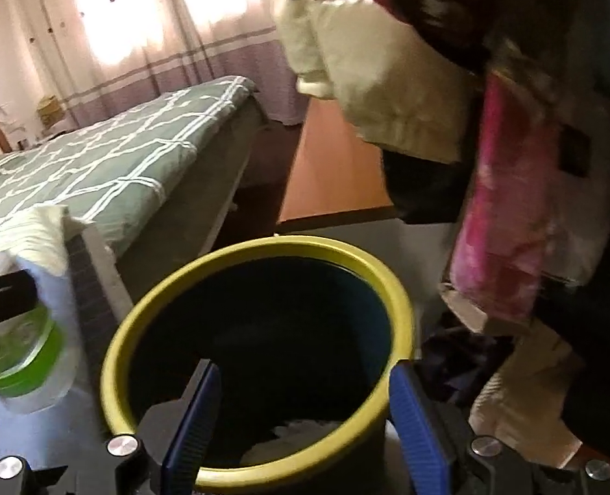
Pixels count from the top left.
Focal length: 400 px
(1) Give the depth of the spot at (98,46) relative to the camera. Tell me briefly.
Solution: The camera is 2.70 m from the spot at (98,46).
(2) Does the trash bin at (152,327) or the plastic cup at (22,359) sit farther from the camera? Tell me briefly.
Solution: the trash bin
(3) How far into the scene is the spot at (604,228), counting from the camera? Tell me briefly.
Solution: The camera is 0.16 m from the spot at (604,228).
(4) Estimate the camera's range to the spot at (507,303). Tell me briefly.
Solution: That's 0.22 m.
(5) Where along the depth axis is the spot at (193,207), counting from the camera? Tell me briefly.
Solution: Around 1.30 m.
